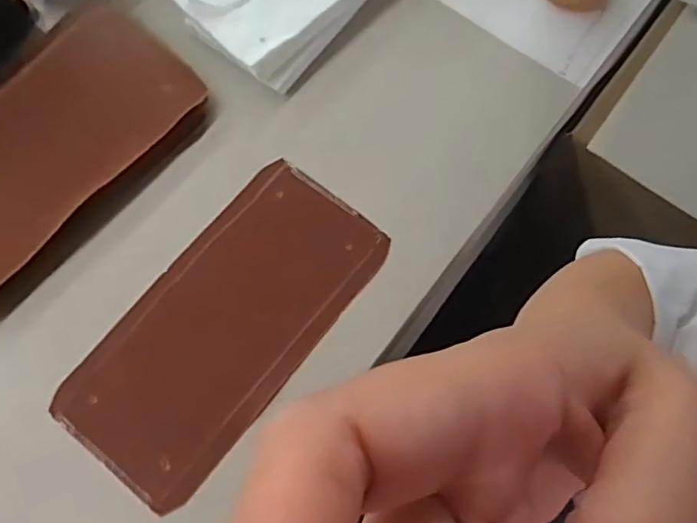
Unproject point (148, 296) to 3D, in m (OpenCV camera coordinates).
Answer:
(-0.152, 0.026, 0.493)

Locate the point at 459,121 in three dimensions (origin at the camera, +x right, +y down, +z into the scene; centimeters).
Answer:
(9.5, -11.8, 49.4)

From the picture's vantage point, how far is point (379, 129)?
50.8 cm

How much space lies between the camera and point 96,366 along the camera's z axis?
0.478 meters

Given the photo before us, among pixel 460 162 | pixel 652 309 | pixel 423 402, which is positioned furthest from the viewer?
pixel 460 162

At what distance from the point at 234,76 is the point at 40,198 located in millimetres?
179

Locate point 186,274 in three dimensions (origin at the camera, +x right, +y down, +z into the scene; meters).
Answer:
(-0.124, 0.009, 0.497)

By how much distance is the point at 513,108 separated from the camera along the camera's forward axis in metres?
0.492

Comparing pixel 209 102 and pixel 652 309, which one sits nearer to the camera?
pixel 652 309

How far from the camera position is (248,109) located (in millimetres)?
525

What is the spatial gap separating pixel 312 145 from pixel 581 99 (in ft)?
0.773

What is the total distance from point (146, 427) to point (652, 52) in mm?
529

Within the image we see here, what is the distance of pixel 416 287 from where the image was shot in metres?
0.467

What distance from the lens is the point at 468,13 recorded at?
1.728 ft

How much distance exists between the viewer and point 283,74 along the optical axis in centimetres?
50.9

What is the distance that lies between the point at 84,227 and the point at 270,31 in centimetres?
21.5

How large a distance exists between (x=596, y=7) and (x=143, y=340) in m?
0.469

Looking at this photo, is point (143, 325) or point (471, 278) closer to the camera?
point (143, 325)

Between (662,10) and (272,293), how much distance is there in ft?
1.442

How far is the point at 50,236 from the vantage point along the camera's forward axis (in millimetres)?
491

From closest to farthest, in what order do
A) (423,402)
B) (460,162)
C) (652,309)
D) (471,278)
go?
(423,402) < (652,309) < (460,162) < (471,278)

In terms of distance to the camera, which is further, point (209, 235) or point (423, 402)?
point (209, 235)

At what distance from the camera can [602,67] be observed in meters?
0.495
